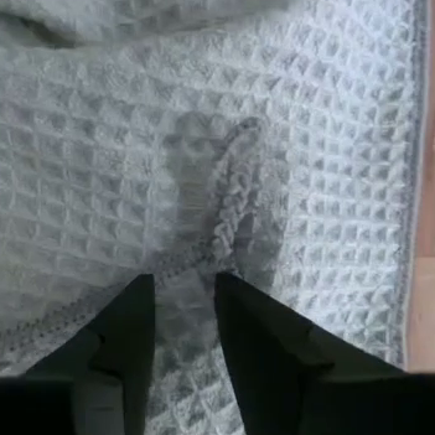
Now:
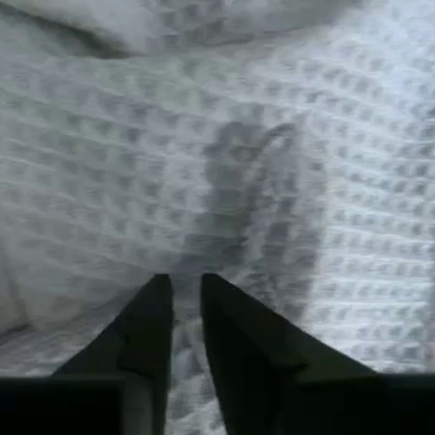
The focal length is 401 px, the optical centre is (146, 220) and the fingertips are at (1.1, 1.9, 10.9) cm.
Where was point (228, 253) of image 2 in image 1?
[198, 249]
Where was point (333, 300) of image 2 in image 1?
[300, 289]
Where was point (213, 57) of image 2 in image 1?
[166, 45]
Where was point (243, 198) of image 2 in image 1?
[209, 194]
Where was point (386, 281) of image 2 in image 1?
[350, 267]
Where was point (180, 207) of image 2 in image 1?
[142, 201]
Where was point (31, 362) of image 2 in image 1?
[2, 362]
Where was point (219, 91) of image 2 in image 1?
[174, 79]
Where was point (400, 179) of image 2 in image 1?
[362, 164]
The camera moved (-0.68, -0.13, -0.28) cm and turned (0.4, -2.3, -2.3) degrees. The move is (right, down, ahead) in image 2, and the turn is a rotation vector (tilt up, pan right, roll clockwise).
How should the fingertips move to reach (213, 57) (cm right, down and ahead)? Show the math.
In image 1: (166, 45)
Lens distortion: small
Corrected for the turn = (166, 45) rotated by (-0.4, 2.3, 2.3) degrees = (189, 49)
Shift in x = 189 − 213 = -24 px
Pixels from centre = 189 − 146 = 43 px
Depth = (focal length × move right − pixels from centre × move ahead) / shift = (401 × (-0.68) − 43 × (-0.28)) / (-24) = (-272.68 − (-12.04)) / (-24) = -260.64 / (-24) = 10.9 cm
Right of the camera = (x − centre x) × depth / focal length = (213 − 146) × 10.9 / 401 = 1.8 cm
Down from the camera = (y − centre y) × depth / focal length = (57 − 220) × 10.9 / 401 = -4.4 cm
Offset = (right, down, depth) − fingertips = (1.8, -4.4, 10.9) − (1.1, 1.9, 10.9) = (0.7, -6.3, 0.0) cm
Between the fingers? no
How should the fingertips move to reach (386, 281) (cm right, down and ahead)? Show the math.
In image 1: (350, 267)
Lens distortion: small
Corrected for the turn = (350, 267) rotated by (-0.4, 2.3, 2.3) degrees = (369, 280)
Shift in x = 369 − 386 = -17 px
Pixels from centre = 369 − 146 = 223 px
Depth = (focal length × move right − pixels from centre × move ahead) / shift = (401 × (-0.68) − 223 × (-0.28)) / (-17) = (-272.68 − (-62.44)) / (-17) = -210.24 / (-17) = 12.4 cm
Right of the camera = (x − centre x) × depth / focal length = (386 − 146) × 12.4 / 401 = 7.4 cm
Down from the camera = (y − centre y) × depth / focal length = (281 − 220) × 12.4 / 401 = 1.9 cm
Offset = (right, down, depth) − fingertips = (7.4, 1.9, 12.4) − (1.1, 1.9, 10.9) = (6.3, 0.0, 1.5) cm
Between the fingers? no
